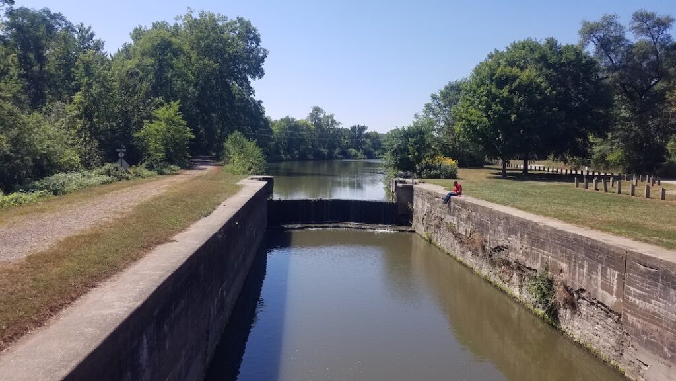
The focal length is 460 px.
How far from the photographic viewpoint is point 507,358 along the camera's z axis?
9.98 m

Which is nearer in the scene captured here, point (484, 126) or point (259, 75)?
point (484, 126)

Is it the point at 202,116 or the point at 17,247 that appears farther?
the point at 202,116

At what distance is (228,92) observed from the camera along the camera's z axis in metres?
46.5

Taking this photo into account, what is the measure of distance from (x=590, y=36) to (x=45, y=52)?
46929mm

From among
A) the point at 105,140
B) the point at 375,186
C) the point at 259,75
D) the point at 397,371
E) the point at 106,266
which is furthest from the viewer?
the point at 259,75

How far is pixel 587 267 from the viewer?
9.72 metres

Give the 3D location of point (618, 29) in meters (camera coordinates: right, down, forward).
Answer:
(22.60, -12.94, 37.03)

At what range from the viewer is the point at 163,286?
631 cm

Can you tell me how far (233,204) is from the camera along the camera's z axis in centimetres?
1502

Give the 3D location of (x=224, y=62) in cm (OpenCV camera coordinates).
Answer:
(-1158, -1299, 4681)

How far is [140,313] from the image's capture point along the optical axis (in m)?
5.41

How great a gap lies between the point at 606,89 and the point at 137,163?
32603 mm

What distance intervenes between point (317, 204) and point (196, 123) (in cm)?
2562

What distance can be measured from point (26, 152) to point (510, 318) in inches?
718

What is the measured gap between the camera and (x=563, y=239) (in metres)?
10.6

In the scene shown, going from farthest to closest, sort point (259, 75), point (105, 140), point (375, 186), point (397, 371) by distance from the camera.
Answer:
point (259, 75) → point (375, 186) → point (105, 140) → point (397, 371)

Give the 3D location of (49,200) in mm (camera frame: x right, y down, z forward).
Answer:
(-8806, 313, 14062)

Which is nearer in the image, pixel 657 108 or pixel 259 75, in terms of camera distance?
pixel 657 108

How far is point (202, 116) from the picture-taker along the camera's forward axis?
45.3 m

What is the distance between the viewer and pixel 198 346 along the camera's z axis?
8094 mm

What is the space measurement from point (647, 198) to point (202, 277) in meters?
17.3

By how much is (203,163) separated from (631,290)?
35.8 m
